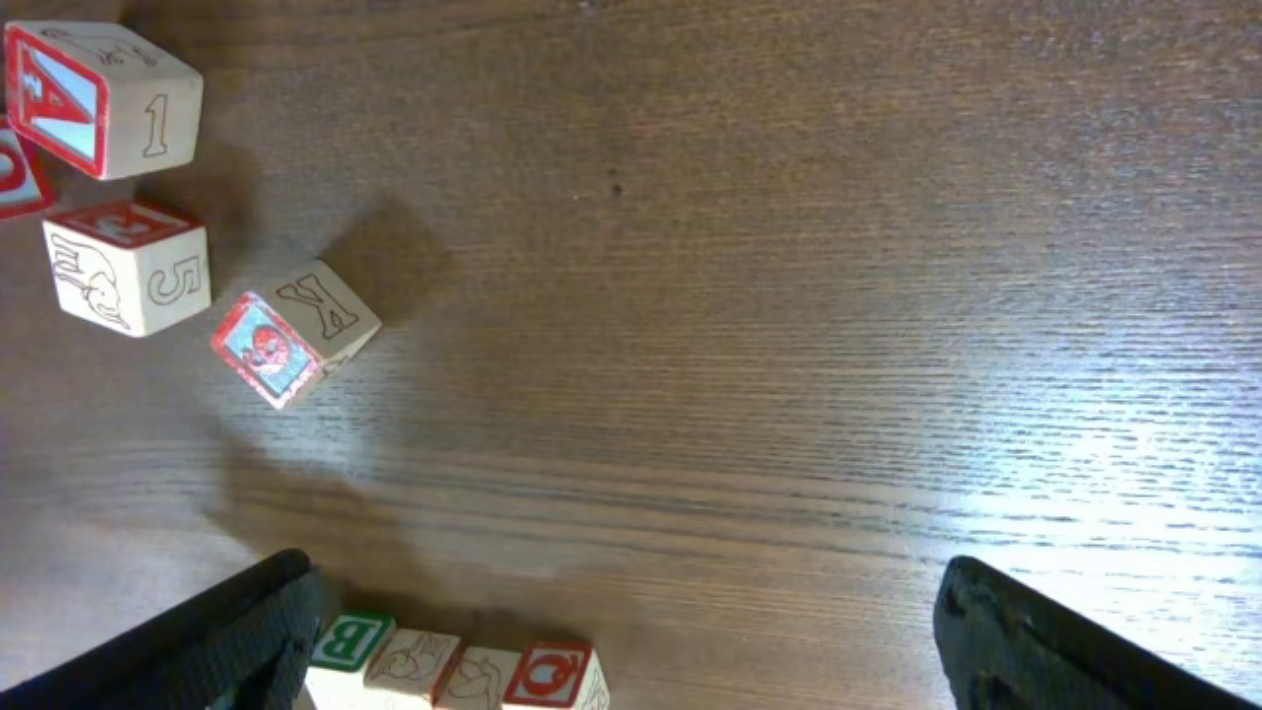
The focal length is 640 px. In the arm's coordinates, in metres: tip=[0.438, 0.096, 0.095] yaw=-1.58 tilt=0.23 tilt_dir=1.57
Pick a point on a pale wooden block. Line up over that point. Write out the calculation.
Pale wooden block: at (129, 255)
Where the gripper would land: (708, 330)
Offset right in the image ≈ -0.166 m
Offset up in the image ≈ 0.019 m
Image right, in the arm's axes = (cos(yaw), sin(yaw)) = (cos(-1.58), sin(-1.58)) = (-0.009, -1.000)
Image up, in the arm's axes = (-sin(yaw), cos(yaw)) = (1.000, -0.009)
Move = offset right × image right + offset up × image up = -0.166 × (-0.009, -1.000) + 0.019 × (1.000, -0.009) = (0.020, 0.166) m
Goal = tip + move = (0.438, 0.096) + (0.020, 0.166) = (0.458, 0.262) m
Distance to move = √(0.020² + 0.166²) = 0.167 m
Already lined up (within 0.02 m)? 0.167 ≥ 0.02, so no
